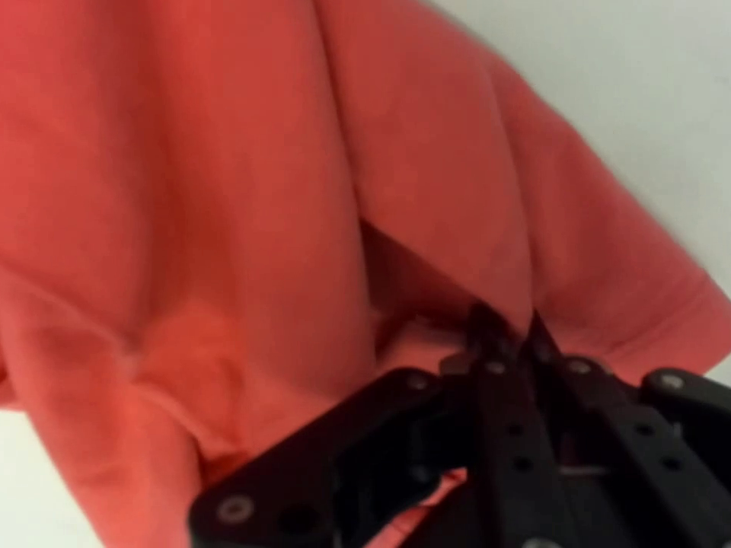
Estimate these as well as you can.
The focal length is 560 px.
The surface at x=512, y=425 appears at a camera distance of 0.098 m.
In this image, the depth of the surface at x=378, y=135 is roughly 0.134 m.
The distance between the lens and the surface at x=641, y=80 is 0.151 m.
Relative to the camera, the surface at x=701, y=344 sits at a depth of 0.161 m.
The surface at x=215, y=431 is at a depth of 0.152 m.
